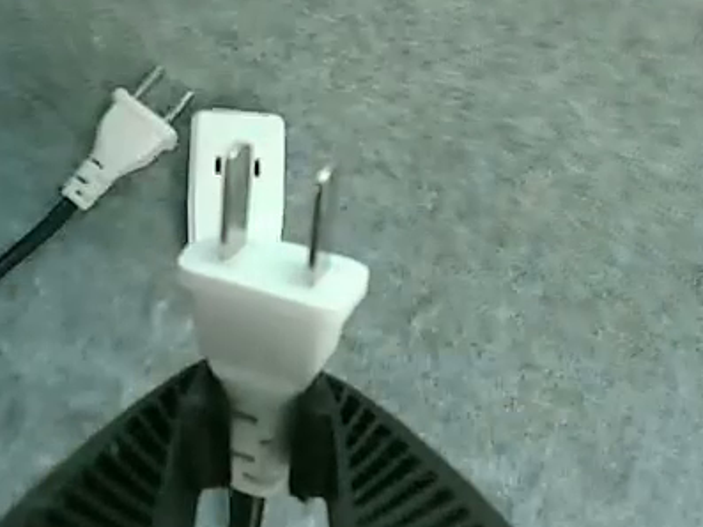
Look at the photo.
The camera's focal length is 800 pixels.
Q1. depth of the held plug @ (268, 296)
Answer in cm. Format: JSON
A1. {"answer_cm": 10.1}

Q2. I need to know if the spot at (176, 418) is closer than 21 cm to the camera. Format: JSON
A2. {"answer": true}

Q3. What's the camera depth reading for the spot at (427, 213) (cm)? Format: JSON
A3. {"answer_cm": 27.5}

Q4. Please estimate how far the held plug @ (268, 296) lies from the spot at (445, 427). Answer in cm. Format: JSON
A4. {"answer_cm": 16.8}

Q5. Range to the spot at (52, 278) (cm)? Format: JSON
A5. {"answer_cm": 24.5}

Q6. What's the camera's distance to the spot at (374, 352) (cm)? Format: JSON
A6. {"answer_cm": 25.9}

